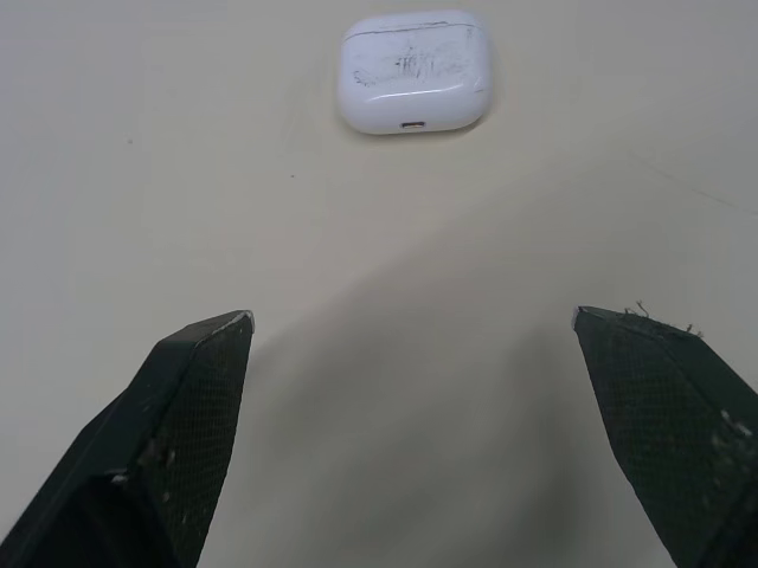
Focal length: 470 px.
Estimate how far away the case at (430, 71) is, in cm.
14.6
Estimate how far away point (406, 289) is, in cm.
13.6
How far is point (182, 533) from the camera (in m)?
0.064
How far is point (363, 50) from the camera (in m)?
0.146
